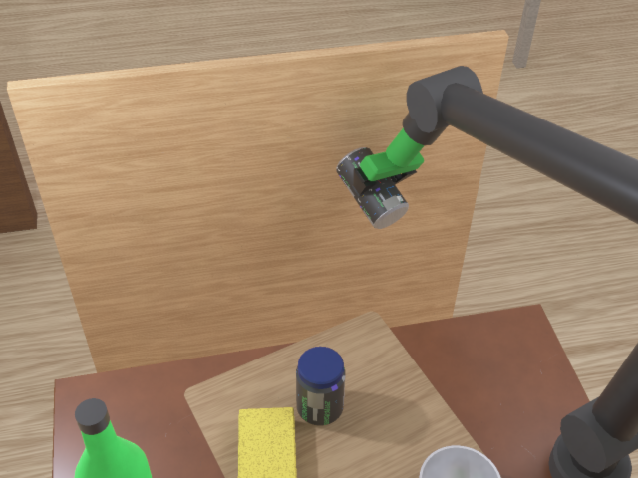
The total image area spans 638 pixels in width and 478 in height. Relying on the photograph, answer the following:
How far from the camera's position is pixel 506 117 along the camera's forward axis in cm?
100.2

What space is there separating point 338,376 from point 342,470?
127mm

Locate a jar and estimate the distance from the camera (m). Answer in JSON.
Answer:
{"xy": [320, 385], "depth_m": 1.045}

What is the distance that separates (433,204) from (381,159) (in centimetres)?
29.6

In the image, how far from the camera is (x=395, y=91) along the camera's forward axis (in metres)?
1.307

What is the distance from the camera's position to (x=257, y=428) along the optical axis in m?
1.073

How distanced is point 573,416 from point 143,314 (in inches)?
34.30

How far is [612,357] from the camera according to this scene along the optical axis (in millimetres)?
2014

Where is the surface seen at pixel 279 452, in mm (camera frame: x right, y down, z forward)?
(-50, 273, 1049)

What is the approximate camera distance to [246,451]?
105.0 cm

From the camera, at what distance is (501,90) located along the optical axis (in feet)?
9.131

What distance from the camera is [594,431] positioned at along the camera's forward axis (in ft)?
3.128

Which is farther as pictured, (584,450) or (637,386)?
(584,450)

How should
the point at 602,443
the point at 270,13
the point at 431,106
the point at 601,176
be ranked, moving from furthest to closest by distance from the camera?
the point at 270,13
the point at 431,106
the point at 602,443
the point at 601,176

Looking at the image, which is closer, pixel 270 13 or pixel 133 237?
pixel 133 237

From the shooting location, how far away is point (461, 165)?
1455 millimetres

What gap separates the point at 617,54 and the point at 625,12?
305 mm

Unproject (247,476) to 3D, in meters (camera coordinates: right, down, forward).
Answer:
(-0.089, 0.297, 1.026)
